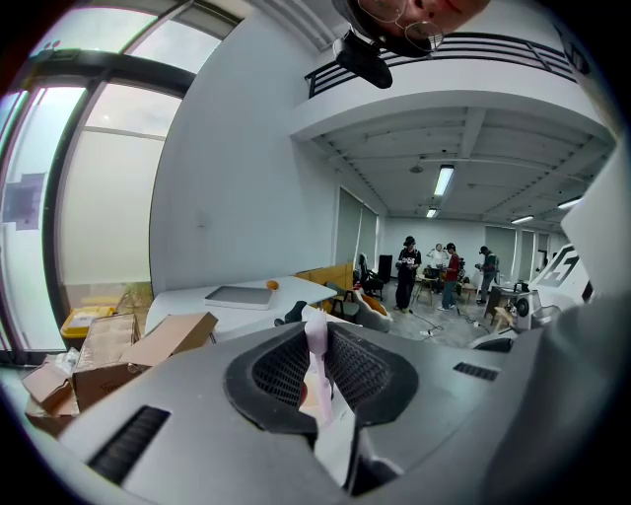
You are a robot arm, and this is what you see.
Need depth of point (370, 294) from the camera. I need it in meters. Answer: It's about 3.8 metres away.
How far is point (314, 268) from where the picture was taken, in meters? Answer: 2.2 metres or so.
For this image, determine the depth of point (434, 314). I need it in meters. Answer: About 2.7 metres from the camera.
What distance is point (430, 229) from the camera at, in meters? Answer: Around 4.8 metres.
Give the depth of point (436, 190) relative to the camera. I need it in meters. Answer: Depth: 2.4 metres.
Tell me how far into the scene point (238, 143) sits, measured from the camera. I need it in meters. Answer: Maybe 1.1 metres.
